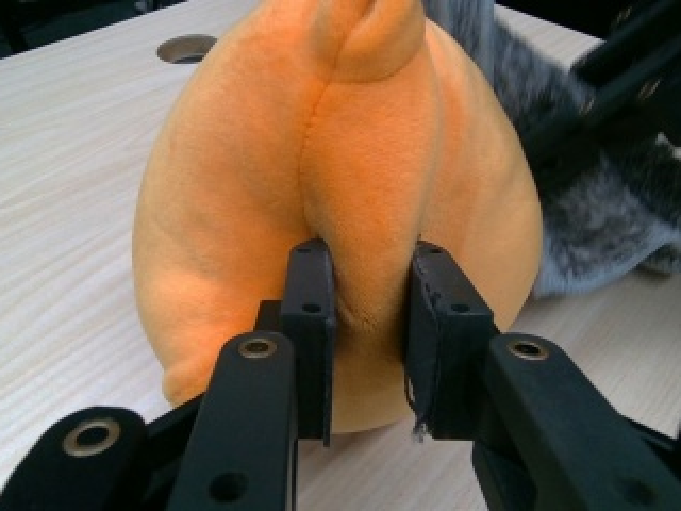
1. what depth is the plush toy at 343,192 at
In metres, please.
~0.091 meters.
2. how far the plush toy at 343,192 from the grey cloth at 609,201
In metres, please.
~0.119 meters.
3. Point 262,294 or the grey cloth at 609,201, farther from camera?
The grey cloth at 609,201.
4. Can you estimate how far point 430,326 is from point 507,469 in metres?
~0.024 meters.
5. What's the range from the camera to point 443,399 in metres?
~0.080 meters.
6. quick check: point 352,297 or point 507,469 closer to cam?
Point 507,469.
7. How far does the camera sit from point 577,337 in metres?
~0.192 meters.
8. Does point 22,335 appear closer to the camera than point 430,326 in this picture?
No.
